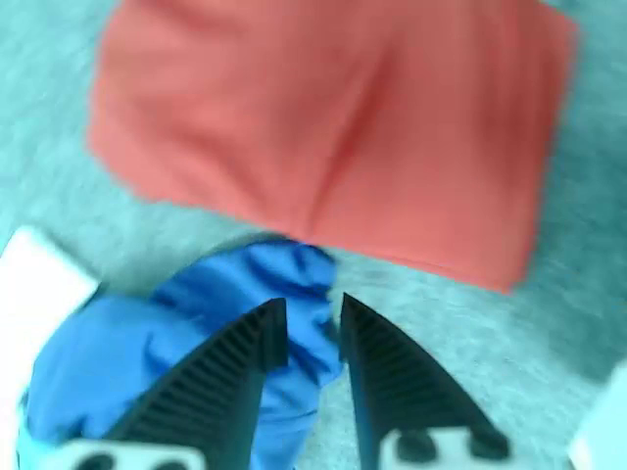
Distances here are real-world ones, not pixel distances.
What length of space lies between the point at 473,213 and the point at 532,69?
2.32 inches

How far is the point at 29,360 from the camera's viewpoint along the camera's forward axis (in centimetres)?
27.3

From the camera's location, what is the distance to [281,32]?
0.197 meters

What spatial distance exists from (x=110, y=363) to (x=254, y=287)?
75mm

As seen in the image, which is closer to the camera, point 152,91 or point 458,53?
point 458,53

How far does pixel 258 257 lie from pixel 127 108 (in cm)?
9.3

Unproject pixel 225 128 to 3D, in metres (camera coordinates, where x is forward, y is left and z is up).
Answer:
(0.206, 0.040, 0.050)

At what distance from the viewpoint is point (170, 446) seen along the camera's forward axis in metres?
0.078

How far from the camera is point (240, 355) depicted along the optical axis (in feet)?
0.348

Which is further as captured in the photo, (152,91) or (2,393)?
(2,393)

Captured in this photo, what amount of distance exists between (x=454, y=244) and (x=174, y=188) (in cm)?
13.3

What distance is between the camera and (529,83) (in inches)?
6.60

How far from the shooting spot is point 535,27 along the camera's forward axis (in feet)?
0.534

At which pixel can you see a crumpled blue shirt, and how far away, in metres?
(177, 343), 0.201 metres

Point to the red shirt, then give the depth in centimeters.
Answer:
(333,128), 19.3 centimeters

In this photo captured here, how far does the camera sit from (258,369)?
0.365 ft

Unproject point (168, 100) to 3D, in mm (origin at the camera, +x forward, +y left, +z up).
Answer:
(209, 68, 64)

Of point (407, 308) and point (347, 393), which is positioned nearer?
point (407, 308)

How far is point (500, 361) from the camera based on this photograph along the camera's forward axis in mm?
196
